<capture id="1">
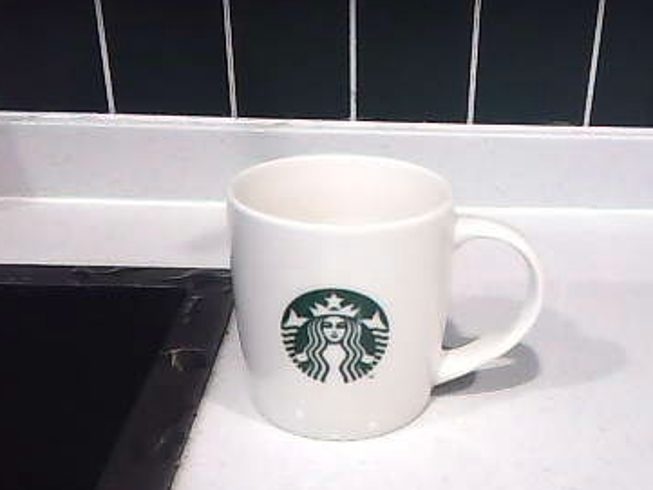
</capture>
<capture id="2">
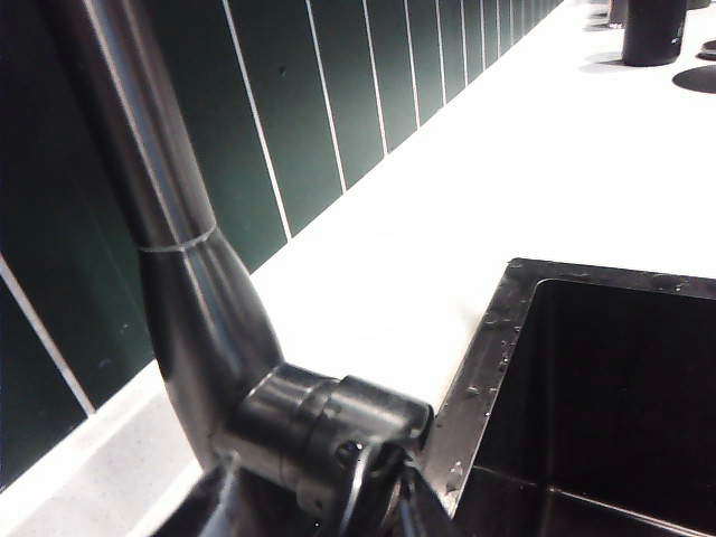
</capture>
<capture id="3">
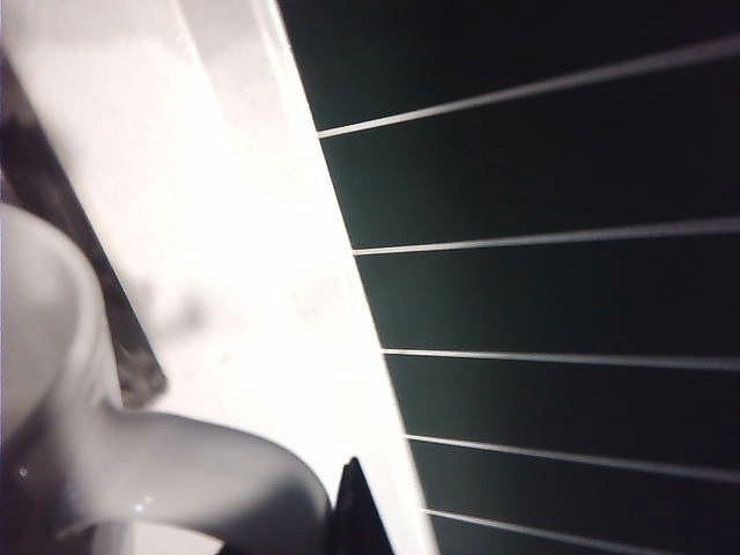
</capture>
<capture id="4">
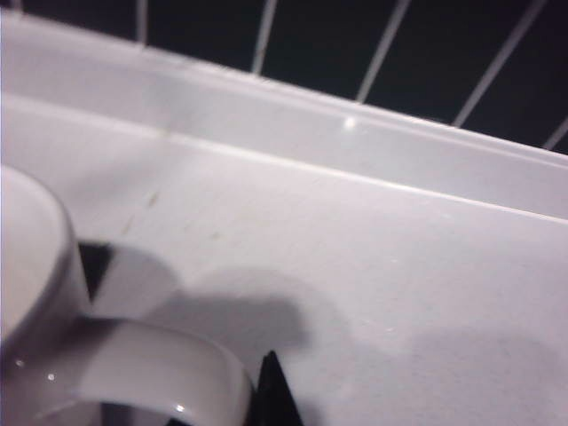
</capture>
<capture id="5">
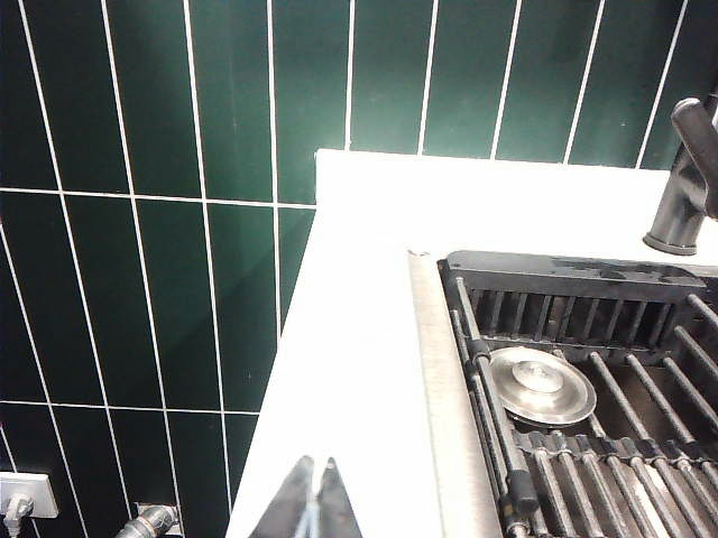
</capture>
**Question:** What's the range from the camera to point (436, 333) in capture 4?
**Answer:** 24.5 centimetres

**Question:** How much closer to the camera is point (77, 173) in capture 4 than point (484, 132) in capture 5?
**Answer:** 27.4 centimetres

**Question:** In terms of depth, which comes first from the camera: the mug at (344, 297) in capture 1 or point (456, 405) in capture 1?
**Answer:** The mug at (344, 297) in capture 1

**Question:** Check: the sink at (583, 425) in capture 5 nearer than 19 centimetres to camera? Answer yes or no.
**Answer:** No

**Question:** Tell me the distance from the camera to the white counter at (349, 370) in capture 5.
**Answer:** 29.8 centimetres

